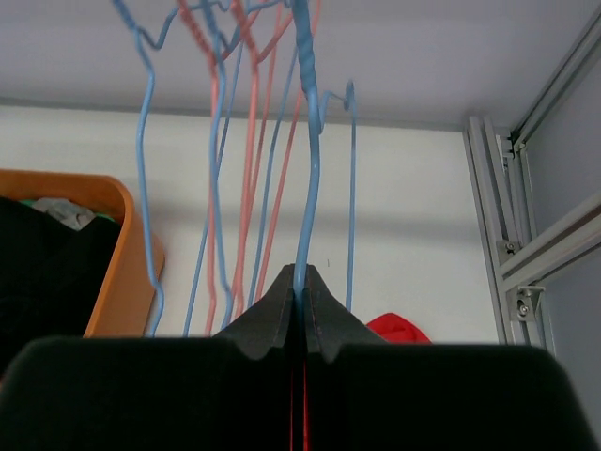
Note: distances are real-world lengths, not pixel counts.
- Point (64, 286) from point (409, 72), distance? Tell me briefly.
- Roughly 0.609 m in a straight line.
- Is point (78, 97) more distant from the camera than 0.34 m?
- yes
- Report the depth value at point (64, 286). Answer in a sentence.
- It's 0.463 m away.
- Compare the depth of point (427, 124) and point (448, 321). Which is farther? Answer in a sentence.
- Point (427, 124) lies farther out.
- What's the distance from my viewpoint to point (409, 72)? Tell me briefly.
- 0.613 m.
